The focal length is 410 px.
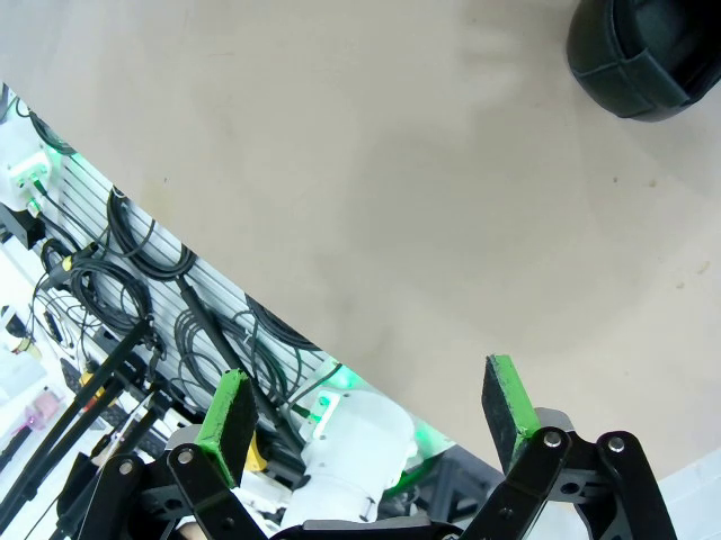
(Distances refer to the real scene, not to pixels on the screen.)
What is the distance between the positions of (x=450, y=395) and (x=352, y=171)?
0.699 feet

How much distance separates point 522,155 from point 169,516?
0.248 metres

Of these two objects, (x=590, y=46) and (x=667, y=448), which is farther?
(x=667, y=448)

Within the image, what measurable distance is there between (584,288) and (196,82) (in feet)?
1.063

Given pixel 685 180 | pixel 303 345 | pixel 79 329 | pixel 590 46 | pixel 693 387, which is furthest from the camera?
pixel 79 329

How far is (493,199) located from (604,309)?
0.117 meters

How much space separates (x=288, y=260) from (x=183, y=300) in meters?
0.399

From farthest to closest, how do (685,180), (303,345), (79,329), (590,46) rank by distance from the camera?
1. (79,329)
2. (303,345)
3. (685,180)
4. (590,46)

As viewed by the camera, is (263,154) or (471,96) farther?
(263,154)

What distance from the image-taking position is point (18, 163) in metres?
0.512

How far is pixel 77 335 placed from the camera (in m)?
0.765

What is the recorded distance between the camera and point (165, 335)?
718 mm

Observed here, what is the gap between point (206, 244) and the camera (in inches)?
13.97

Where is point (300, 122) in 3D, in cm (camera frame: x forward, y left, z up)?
(26.4, 4.1, 11.0)

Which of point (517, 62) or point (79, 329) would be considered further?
point (79, 329)

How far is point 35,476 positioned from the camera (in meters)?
0.493

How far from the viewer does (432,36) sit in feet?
0.679

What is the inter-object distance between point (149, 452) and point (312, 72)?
94.5 centimetres

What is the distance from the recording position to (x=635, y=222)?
219 millimetres

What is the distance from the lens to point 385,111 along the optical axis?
0.242 meters

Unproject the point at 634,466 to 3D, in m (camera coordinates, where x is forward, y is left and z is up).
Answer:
(0.074, -0.066, -0.044)

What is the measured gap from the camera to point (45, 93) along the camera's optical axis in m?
0.327

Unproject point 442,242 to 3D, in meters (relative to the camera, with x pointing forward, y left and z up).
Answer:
(0.277, -0.057, 0.027)
